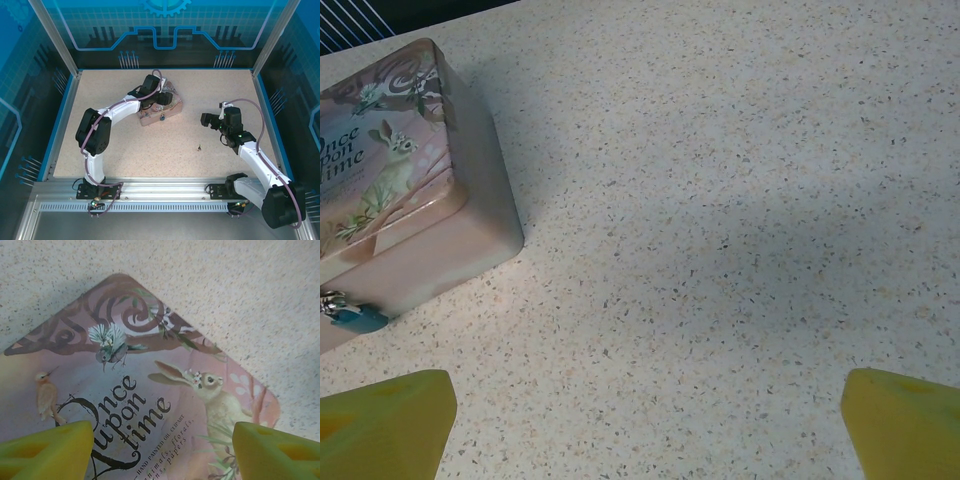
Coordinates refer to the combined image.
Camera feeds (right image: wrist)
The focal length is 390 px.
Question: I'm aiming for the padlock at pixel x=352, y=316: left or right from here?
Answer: In the photo, the padlock at pixel x=352, y=316 is found to the left of the gripper.

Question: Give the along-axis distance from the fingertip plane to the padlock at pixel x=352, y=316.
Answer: Ignoring sideways offset, the padlock at pixel x=352, y=316 is ahead of the fingertips along the gripper's pointing direction by 5.8 in.

